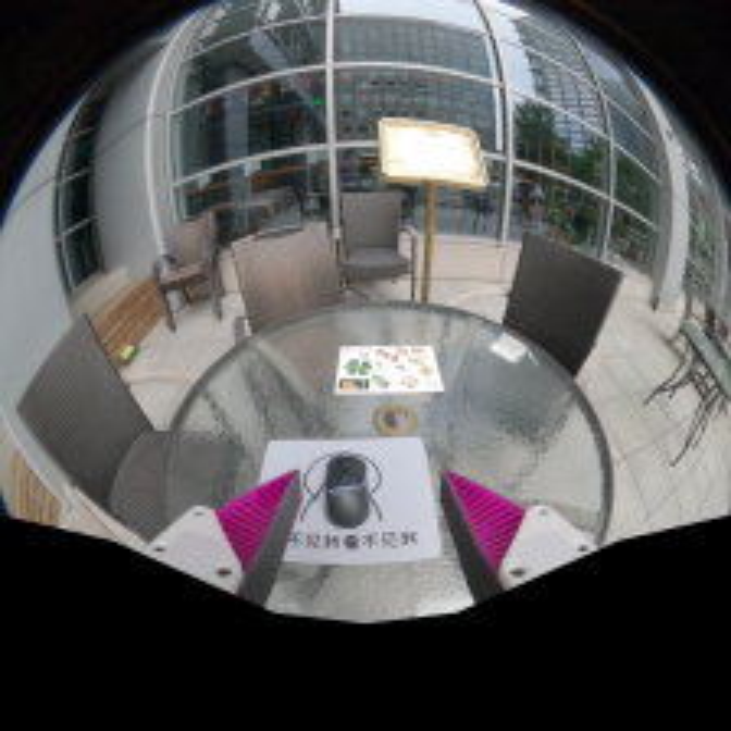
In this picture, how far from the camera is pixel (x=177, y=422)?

Roughly 50 cm.

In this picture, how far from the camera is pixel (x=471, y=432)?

Roughly 47 cm.

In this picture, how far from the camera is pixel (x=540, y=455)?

Roughly 42 cm.

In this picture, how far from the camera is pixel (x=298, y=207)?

Roughly 271 cm.

